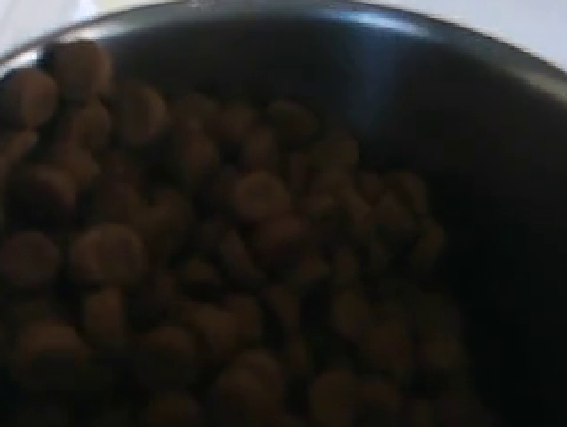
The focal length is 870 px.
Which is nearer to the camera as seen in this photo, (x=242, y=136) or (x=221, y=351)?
(x=221, y=351)

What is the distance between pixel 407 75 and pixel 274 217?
0.096 ft

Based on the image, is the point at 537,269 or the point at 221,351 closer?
the point at 221,351

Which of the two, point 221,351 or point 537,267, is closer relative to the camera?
point 221,351

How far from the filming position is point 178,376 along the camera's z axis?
100mm

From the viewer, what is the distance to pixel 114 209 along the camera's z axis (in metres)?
0.11

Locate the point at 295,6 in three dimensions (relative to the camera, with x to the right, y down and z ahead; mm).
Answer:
(2, -29, 125)

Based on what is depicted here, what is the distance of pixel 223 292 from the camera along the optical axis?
0.11 meters

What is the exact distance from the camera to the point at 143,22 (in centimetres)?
12.1

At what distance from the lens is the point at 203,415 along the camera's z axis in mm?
96

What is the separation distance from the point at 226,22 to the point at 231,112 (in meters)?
0.01

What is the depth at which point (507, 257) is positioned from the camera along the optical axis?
12.7 centimetres

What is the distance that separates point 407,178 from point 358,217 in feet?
0.04

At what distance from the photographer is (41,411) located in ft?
0.32

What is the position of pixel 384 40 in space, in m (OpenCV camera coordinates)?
(0.014, -0.025, 0.125)

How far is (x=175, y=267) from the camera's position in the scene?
11.3 centimetres

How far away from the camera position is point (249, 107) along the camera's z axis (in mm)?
128

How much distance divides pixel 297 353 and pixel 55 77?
48 mm

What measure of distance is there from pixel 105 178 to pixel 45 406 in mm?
32

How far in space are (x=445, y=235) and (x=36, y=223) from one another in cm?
6.0

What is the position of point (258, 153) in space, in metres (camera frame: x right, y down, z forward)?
(-0.004, -0.008, 0.124)
